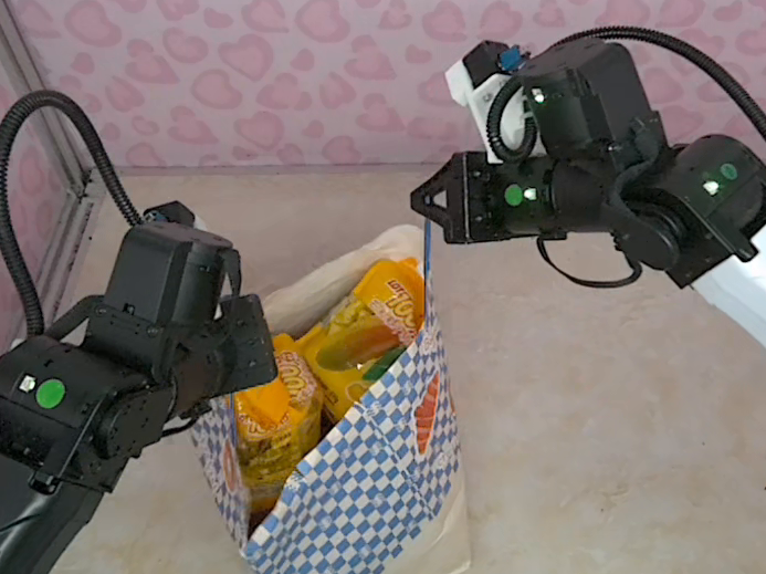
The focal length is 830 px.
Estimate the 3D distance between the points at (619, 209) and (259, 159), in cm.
84.5
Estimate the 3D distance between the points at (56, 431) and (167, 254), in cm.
11.2
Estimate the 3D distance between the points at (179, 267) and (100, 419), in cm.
10.0
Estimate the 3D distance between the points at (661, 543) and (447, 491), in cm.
25.9
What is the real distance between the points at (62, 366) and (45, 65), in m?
0.801
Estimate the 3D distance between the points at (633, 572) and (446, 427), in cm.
27.4
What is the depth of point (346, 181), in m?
1.227
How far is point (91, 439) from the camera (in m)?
0.425
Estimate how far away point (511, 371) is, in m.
1.022
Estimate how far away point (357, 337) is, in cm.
80.3
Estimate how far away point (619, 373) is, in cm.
101.0
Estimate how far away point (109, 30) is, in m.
1.072
